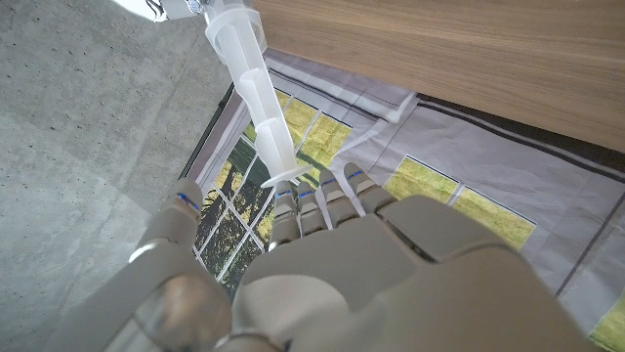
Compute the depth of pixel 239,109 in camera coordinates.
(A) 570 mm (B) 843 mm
(B)
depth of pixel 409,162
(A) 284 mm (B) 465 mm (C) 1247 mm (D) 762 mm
(B)
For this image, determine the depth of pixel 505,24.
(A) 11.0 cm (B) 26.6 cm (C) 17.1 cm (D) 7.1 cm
(B)
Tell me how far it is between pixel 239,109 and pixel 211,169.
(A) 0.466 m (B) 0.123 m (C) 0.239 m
(C)
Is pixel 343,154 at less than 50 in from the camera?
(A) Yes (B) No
(A)
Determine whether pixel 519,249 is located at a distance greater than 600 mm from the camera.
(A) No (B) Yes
(A)
